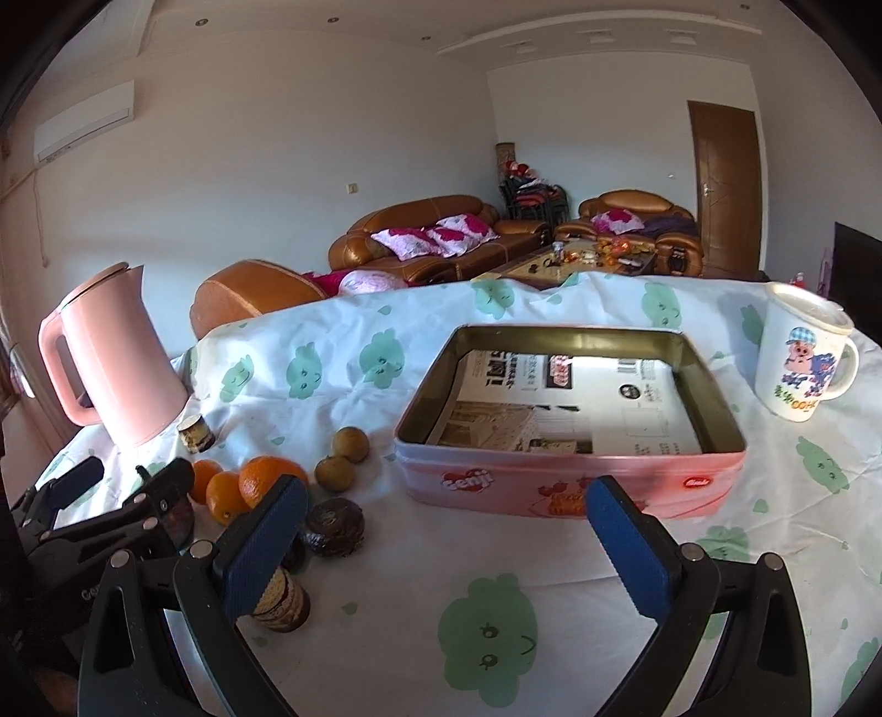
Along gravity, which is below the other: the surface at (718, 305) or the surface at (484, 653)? surface at (484, 653)
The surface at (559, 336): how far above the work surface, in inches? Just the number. 1.4
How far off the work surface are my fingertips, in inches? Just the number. 2.5
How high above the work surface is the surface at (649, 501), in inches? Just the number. 0.6
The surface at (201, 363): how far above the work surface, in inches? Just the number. 1.3
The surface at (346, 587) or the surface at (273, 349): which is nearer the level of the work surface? surface at (346, 587)
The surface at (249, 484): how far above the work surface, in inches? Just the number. 1.3
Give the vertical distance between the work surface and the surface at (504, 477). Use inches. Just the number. 1.2
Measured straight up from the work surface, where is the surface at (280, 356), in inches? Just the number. 1.1
